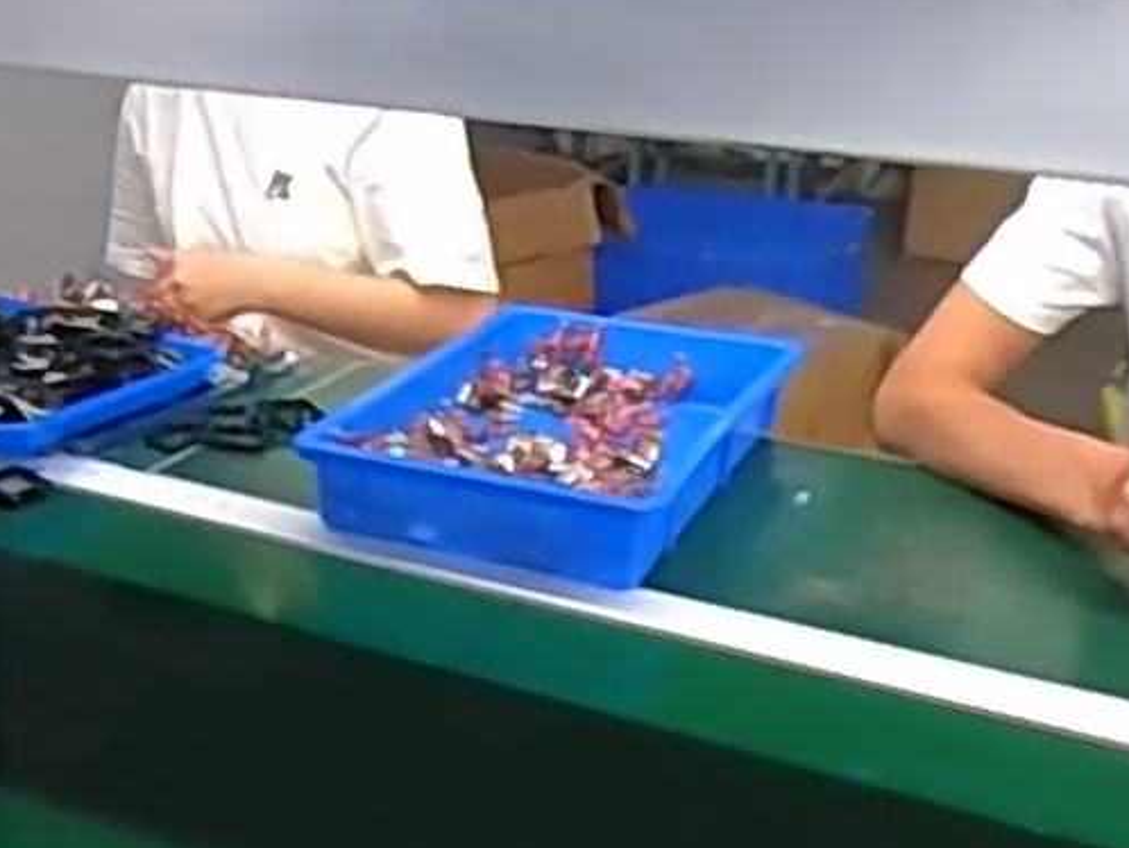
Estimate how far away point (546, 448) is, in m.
1.084
